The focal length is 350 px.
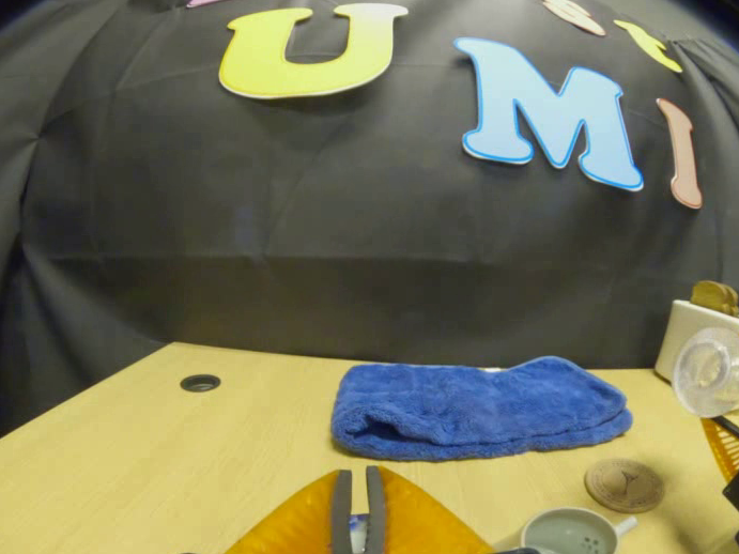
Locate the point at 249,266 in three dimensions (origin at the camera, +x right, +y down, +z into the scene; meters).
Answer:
(-0.203, -0.023, 0.558)

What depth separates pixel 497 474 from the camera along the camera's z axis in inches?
10.35

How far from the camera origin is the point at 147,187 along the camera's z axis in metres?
0.522

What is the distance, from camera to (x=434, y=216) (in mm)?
549

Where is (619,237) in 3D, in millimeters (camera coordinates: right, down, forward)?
(489, -106, 539)

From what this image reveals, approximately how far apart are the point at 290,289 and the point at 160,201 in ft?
1.018

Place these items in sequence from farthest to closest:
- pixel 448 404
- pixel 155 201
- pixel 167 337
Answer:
pixel 167 337, pixel 155 201, pixel 448 404

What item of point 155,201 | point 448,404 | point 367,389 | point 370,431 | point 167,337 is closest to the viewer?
point 370,431

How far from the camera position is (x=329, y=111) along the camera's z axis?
1.779ft

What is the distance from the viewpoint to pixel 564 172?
0.536m

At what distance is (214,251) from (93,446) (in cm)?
40.8

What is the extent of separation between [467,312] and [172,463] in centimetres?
49.6

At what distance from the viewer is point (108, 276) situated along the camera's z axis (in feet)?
1.748

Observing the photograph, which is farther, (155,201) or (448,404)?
(155,201)

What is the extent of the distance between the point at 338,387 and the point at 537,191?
498mm

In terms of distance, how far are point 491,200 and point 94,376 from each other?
854 millimetres

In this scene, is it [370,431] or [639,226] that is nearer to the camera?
[370,431]

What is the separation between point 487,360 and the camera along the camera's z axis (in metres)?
0.570

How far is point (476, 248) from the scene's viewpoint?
0.551m

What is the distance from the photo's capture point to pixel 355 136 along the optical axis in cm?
54.5

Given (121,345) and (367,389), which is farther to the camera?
(121,345)

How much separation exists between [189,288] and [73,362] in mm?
333

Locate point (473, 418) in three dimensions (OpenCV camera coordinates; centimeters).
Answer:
(11.4, 17.0, 32.7)
